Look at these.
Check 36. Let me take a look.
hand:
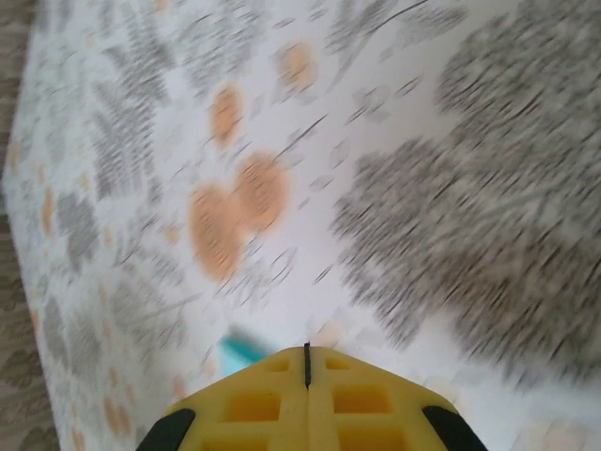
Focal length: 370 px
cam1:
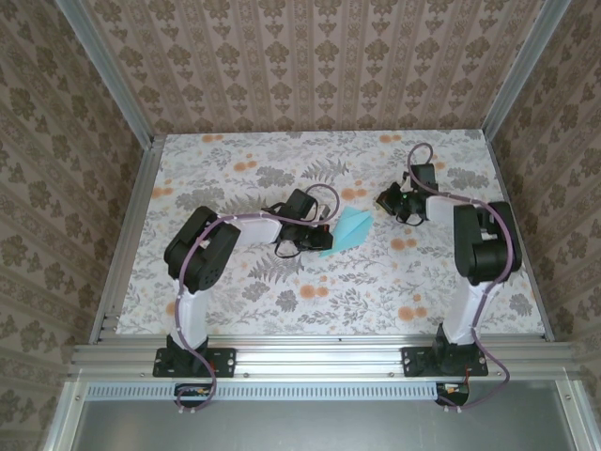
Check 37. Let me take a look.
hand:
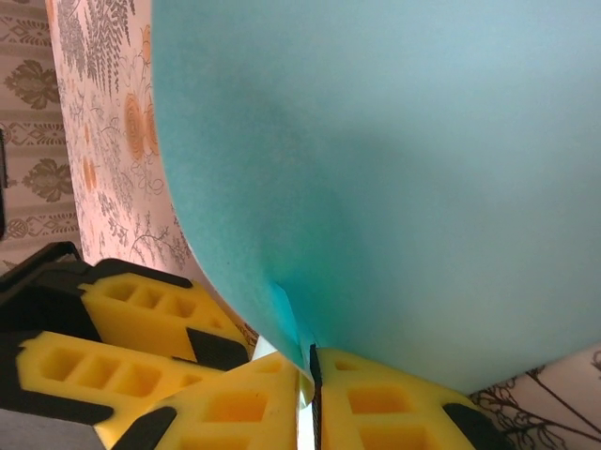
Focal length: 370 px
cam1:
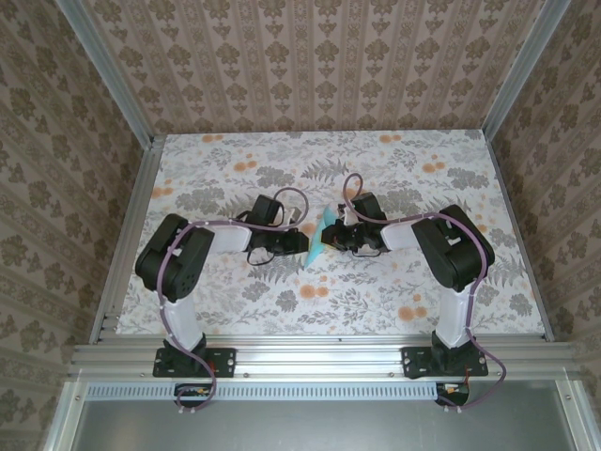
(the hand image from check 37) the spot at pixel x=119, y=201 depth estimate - 0.29 metres
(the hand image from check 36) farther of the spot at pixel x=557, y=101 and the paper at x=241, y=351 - the paper at x=241, y=351
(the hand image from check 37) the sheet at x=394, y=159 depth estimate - 0.07 metres
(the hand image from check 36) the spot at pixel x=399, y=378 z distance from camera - 0.07 metres
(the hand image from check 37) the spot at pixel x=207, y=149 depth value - 0.08 metres
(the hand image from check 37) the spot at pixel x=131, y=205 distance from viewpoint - 0.26 metres
